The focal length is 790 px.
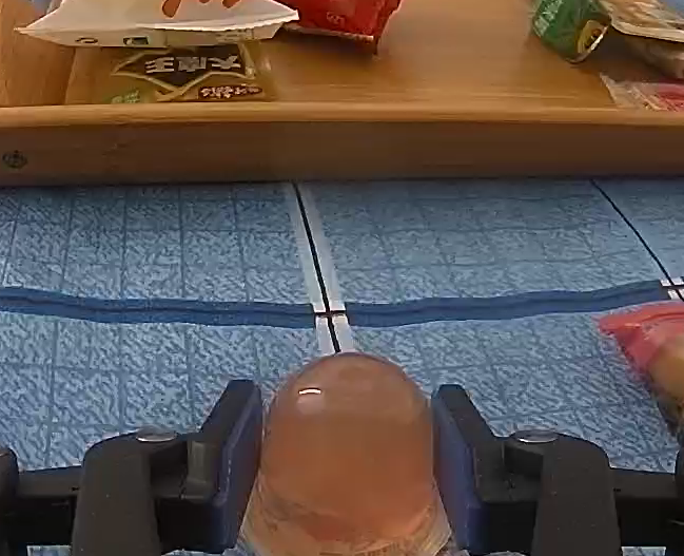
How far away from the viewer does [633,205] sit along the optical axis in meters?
0.267

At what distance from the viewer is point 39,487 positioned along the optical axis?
0.306 ft

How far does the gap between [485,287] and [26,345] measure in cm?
12.6

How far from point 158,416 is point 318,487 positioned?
5.4 cm

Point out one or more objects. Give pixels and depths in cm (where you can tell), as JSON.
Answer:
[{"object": "clear orange jelly cup", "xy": [344, 476]}, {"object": "wooden tray", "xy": [377, 153], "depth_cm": 25.0}]

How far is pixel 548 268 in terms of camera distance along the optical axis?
0.233 meters

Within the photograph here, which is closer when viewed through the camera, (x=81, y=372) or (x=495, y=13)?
(x=81, y=372)

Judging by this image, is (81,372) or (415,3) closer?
(81,372)

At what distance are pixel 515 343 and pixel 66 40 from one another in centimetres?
18.1

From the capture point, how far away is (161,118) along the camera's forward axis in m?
0.228

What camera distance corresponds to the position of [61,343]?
187 millimetres

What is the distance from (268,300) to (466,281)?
0.058 m

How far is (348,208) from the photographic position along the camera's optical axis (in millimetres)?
246

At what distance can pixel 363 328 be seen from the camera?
20.6 centimetres

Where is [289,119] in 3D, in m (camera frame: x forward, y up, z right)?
(0.236, 0.048, -0.016)

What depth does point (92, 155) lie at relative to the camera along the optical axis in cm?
22.9

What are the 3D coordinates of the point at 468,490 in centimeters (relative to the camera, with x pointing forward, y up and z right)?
(9.9, -2.8, 1.6)

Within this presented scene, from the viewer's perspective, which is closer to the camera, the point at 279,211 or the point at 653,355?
the point at 653,355
